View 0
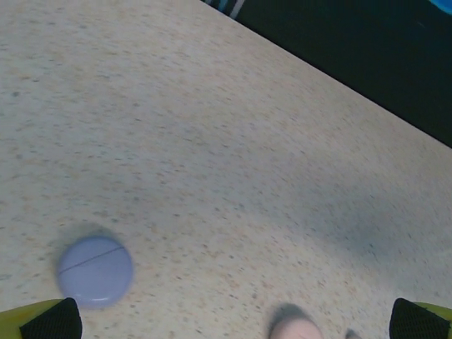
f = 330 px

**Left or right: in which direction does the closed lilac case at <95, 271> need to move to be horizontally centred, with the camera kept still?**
right

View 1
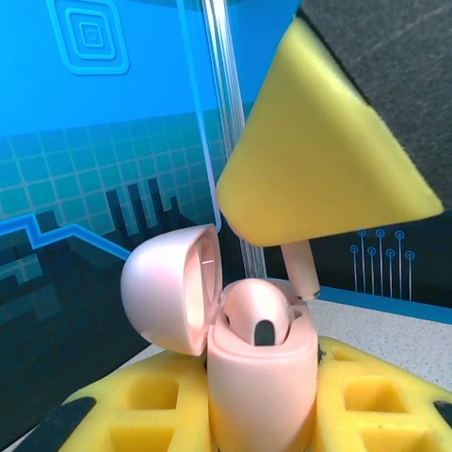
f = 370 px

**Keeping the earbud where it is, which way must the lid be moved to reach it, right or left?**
right

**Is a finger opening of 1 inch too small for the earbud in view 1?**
no

